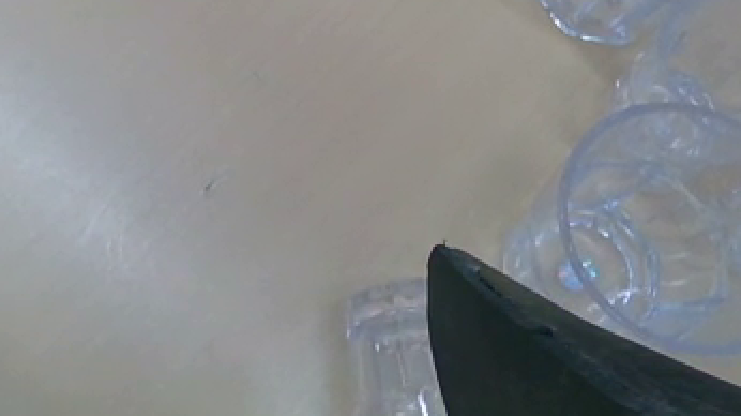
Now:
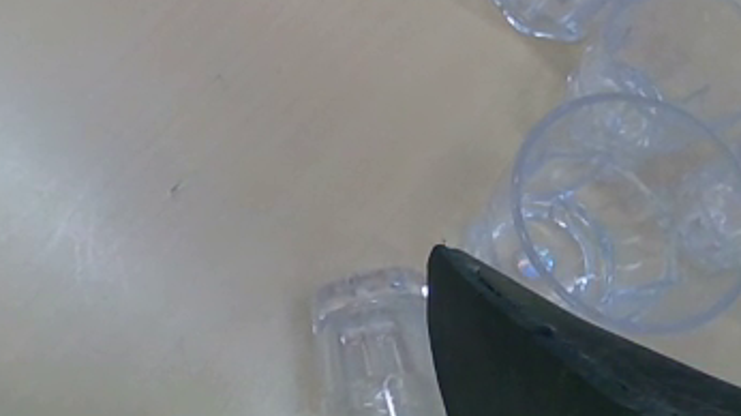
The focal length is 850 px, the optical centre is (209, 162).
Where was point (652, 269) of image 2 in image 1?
[698, 283]
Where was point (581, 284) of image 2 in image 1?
[624, 297]
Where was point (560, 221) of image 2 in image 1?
[603, 232]
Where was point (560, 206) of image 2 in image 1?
[604, 216]
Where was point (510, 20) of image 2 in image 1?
[557, 23]
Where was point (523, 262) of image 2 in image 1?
[565, 273]
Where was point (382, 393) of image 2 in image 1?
[416, 403]
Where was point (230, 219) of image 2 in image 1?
[263, 220]
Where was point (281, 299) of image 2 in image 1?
[314, 303]
